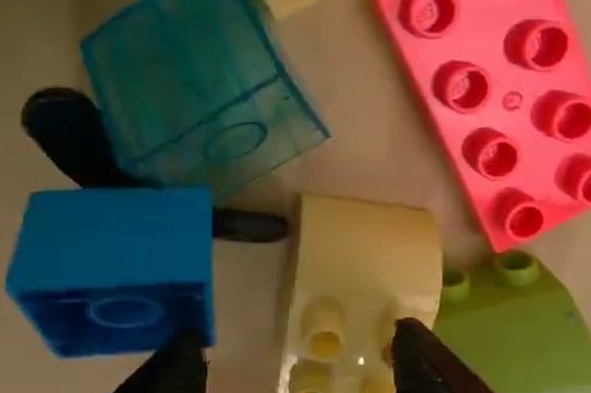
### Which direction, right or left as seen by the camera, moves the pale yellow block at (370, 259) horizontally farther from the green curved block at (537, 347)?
left

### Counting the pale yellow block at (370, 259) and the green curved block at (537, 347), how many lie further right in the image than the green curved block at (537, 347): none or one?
none

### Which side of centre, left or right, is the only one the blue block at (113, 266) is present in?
left

